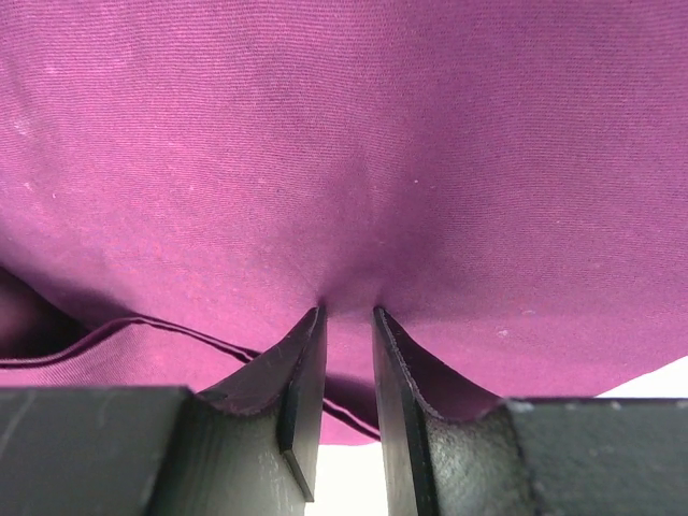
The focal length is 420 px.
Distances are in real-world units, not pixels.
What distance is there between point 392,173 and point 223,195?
4.8 centimetres

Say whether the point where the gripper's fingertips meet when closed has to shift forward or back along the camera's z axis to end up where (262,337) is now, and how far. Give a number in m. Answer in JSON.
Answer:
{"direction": "forward", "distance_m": 0.021}

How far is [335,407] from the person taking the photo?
0.188 m

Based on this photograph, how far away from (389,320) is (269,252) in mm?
42

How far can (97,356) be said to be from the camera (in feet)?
0.550

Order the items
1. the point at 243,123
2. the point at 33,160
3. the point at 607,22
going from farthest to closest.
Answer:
the point at 33,160 > the point at 243,123 > the point at 607,22

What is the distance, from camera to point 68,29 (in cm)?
8.7

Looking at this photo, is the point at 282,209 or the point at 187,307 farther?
the point at 187,307

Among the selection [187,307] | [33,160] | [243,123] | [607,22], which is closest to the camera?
[607,22]

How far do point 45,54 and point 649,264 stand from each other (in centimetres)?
14.7

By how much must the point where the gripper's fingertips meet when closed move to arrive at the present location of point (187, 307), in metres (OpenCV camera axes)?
(-0.063, -0.001, 0.016)

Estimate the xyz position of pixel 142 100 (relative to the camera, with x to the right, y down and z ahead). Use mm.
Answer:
(-48, -38, 96)

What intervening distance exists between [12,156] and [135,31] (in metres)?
0.063

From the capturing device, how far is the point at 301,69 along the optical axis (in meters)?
0.083

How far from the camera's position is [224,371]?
0.190 meters

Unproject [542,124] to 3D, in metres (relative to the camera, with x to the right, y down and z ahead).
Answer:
(0.037, -0.027, 0.081)

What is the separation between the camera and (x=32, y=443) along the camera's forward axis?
0.103 feet

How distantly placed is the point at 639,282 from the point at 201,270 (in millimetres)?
130

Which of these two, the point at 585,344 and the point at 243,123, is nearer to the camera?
the point at 243,123

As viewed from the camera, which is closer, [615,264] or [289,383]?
[289,383]

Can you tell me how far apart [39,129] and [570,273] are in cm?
14.3

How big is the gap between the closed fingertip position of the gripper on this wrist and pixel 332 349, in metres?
0.024

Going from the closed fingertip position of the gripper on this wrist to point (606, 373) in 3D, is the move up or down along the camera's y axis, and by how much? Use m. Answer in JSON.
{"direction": "down", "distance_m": 0.019}

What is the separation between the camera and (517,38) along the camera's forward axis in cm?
7.1

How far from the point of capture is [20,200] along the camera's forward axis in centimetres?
13.1

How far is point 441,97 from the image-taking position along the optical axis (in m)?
0.082

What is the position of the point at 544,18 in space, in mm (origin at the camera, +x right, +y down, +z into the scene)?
(31, -40, 68)
